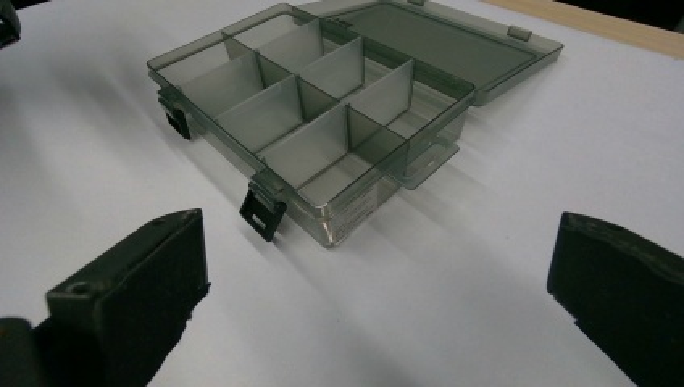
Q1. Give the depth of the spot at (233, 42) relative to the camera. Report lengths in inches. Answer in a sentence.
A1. From the viewpoint of this photo, the spot at (233, 42) is 11 in away.

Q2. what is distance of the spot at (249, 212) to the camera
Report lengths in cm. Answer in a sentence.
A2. The camera sees the spot at (249, 212) at a depth of 20 cm.

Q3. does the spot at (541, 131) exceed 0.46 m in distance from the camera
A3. Nope.

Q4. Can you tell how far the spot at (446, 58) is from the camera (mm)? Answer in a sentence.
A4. Measured from the camera, the spot at (446, 58) is 301 mm away.

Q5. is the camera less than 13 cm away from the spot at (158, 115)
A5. Nope.

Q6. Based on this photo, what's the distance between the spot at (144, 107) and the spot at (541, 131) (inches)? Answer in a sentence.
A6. The actual distance between the spot at (144, 107) and the spot at (541, 131) is close to 12 in.

